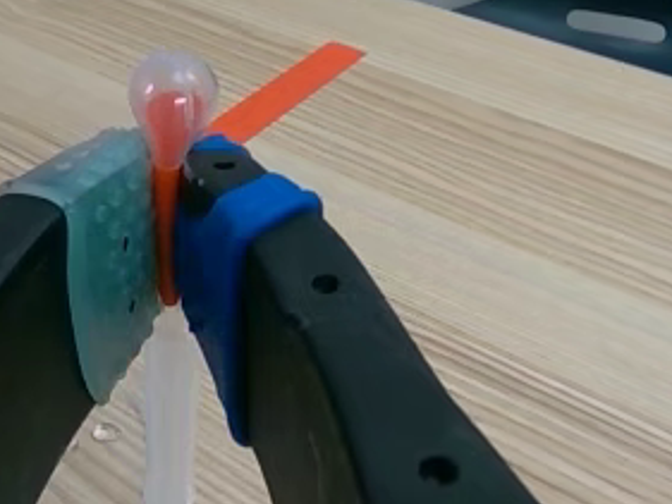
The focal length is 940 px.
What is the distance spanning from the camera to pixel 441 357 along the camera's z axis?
11.23 inches

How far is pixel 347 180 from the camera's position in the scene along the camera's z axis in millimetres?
349

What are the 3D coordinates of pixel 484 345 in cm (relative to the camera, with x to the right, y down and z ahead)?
(4.4, 2.7, 29.0)

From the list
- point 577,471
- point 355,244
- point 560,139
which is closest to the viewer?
point 577,471

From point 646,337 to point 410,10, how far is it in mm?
227

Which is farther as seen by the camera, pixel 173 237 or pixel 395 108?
pixel 395 108

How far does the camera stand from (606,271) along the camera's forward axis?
12.60 inches

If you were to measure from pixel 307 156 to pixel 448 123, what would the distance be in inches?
2.52

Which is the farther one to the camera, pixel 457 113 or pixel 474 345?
pixel 457 113

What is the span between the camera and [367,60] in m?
0.421

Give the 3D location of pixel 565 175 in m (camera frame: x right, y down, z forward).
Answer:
(0.086, -0.030, 0.361)

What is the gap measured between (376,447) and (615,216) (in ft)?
0.959

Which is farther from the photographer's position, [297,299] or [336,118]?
[336,118]

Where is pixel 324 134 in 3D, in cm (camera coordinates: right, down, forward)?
(-0.5, -4.7, 37.1)

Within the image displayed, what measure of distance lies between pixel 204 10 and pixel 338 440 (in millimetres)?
405

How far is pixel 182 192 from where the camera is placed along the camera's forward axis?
0.116 m

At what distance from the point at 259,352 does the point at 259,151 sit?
0.268 metres

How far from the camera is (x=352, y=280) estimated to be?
91 mm

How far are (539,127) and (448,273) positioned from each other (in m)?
0.103

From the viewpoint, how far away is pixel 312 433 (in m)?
0.081

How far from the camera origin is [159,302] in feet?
0.414

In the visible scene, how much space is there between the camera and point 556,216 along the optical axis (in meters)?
0.342

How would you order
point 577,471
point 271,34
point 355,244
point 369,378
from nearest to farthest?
point 369,378 → point 577,471 → point 355,244 → point 271,34
